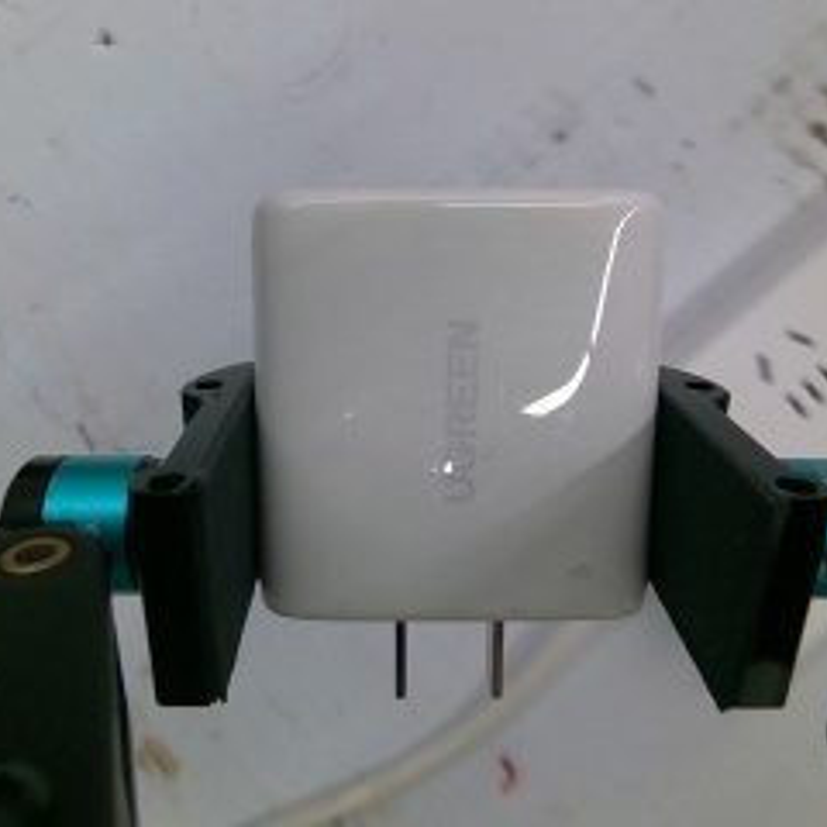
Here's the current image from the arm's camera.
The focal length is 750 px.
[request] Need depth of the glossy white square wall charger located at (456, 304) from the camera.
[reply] Around 9.1 centimeters
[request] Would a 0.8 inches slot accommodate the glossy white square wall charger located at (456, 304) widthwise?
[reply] No
